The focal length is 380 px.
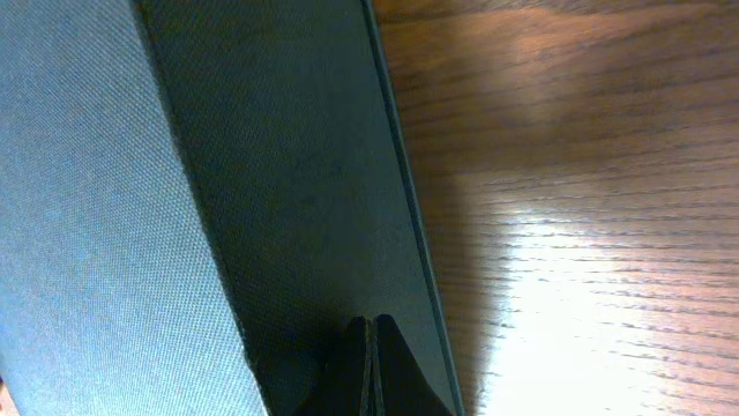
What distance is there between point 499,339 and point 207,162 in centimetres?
11.6

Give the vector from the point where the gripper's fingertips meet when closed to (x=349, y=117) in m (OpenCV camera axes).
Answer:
(-0.004, -0.059, 0.008)

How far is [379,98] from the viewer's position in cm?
11.6

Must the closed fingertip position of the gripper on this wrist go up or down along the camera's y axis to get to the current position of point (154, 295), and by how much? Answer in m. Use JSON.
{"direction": "up", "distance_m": 0.017}

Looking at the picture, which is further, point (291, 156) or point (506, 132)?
point (506, 132)

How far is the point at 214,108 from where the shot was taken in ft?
0.22

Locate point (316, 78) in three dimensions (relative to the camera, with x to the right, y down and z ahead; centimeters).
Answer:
(-1.2, -3.2, 9.2)

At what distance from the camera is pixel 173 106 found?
0.06m

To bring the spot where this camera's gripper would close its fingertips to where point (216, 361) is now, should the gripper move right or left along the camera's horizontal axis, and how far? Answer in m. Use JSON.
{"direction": "left", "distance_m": 0.029}

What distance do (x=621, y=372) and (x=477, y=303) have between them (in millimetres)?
47

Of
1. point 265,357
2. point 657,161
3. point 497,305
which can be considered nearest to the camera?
point 265,357

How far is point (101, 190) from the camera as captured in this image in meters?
0.07

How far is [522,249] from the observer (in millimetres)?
121

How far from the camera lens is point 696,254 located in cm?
9.7

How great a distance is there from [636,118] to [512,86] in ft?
0.11

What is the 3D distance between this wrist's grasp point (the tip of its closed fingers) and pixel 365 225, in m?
0.03

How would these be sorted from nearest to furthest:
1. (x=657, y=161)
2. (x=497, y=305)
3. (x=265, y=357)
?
(x=265, y=357), (x=657, y=161), (x=497, y=305)

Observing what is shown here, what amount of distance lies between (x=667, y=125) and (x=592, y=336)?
66mm

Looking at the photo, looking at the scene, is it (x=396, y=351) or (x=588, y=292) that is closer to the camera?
(x=396, y=351)

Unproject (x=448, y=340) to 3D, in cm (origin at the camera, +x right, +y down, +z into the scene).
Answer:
(3.1, 5.0, 13.9)

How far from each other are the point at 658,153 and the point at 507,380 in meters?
0.09

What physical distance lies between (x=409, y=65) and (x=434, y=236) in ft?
0.20

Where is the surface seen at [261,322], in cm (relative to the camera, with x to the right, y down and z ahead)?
(-2.0, 2.2, 7.0)

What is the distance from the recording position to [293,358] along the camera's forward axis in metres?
0.08

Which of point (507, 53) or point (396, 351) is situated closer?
point (396, 351)

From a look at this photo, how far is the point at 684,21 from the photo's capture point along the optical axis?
0.09 meters

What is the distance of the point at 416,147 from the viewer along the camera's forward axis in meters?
0.13
